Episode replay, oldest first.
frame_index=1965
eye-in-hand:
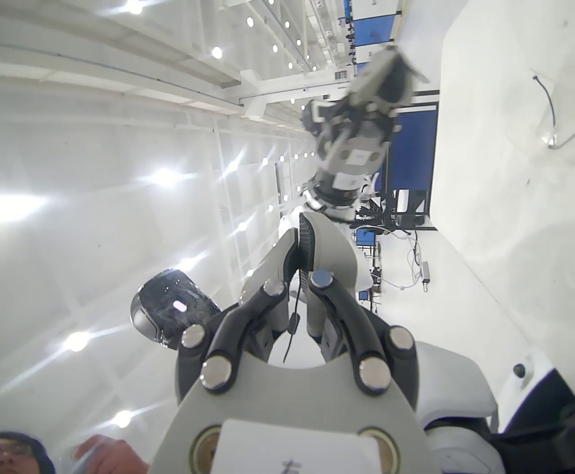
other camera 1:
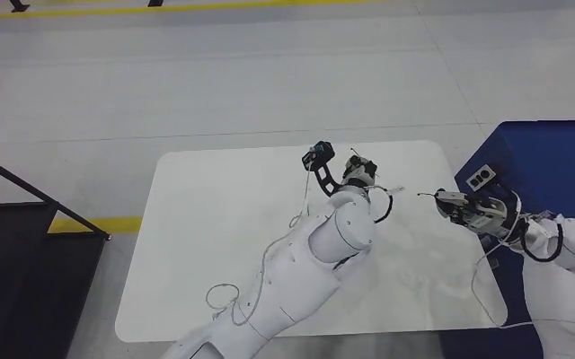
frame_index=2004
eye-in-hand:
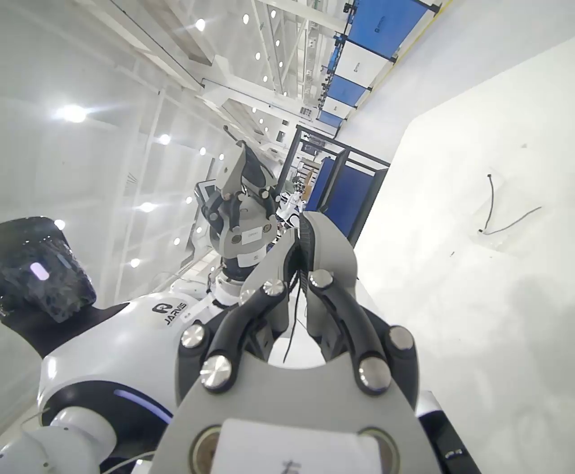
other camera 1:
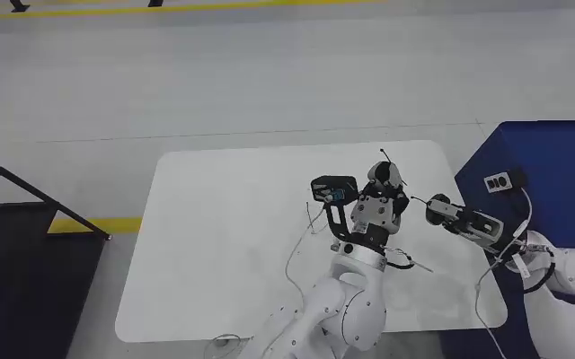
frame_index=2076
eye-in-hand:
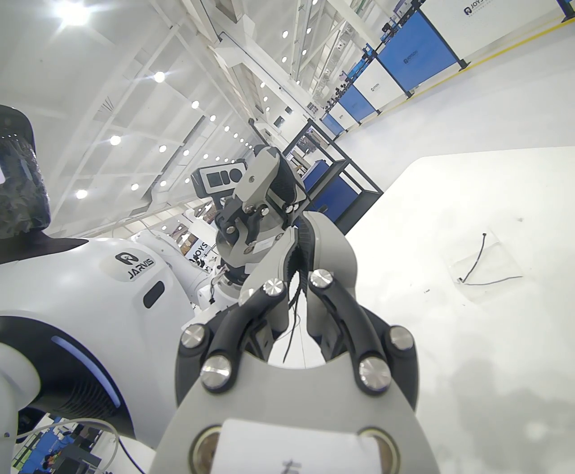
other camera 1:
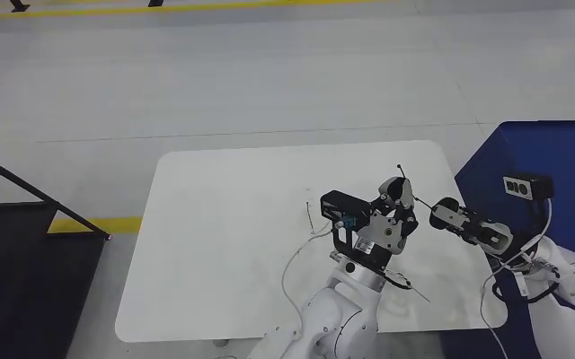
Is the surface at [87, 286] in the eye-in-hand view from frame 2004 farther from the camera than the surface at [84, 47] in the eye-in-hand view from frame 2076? No
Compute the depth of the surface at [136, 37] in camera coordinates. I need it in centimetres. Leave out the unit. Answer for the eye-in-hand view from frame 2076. 276.0
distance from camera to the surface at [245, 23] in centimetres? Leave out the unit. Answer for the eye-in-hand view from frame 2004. 442.3
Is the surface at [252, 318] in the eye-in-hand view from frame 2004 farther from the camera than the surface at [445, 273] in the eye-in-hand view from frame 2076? No
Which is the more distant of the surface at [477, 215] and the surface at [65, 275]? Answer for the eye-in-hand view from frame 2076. surface at [477, 215]
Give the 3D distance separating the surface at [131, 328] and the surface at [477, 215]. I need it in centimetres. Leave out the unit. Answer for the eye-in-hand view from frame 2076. 67.7
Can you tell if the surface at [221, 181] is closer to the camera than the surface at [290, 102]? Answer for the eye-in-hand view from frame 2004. Yes
